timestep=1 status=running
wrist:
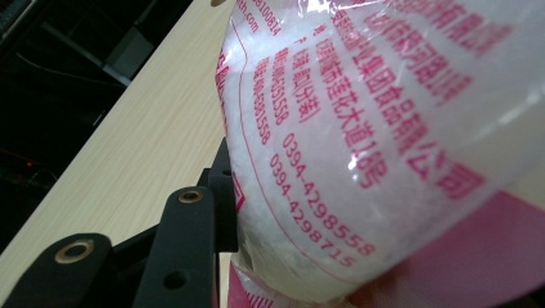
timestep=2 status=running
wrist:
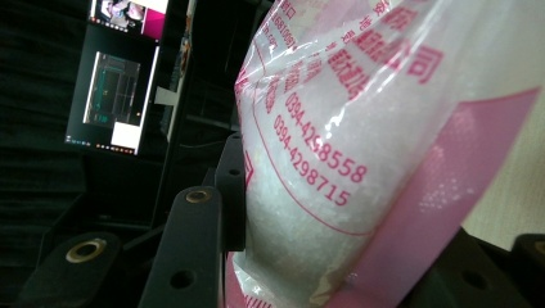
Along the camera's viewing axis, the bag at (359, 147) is 59 millimeters out.
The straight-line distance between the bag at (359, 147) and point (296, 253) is 32 millimeters.
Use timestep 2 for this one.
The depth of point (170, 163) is 1095 millimeters.
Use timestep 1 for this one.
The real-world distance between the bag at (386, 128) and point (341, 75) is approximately 17 millimeters.
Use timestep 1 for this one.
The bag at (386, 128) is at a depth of 51 millimeters.
